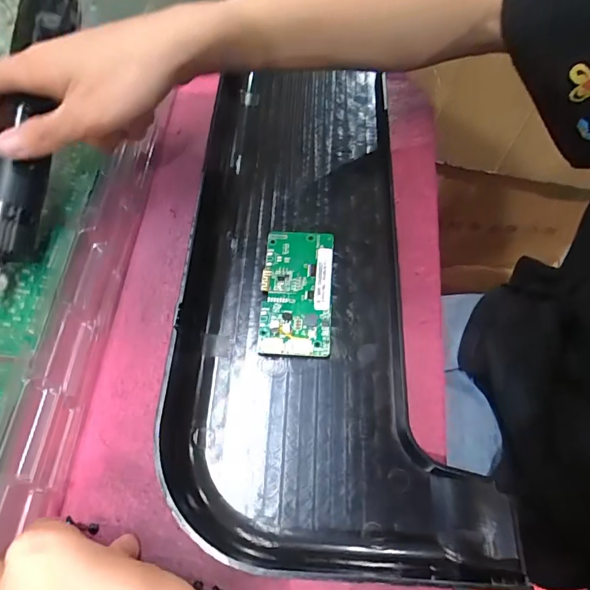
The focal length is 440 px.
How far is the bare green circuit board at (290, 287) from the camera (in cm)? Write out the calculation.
Edges: (298, 232), (292, 356)
Physical size ≈ 8.6 cm
Size in pixels = √((298 - 292)² + (356 - 232)²) = 124 px
Distance = focal length · physical size / size in pixels = 440 · 8.6 / 124 = 30.5 cm
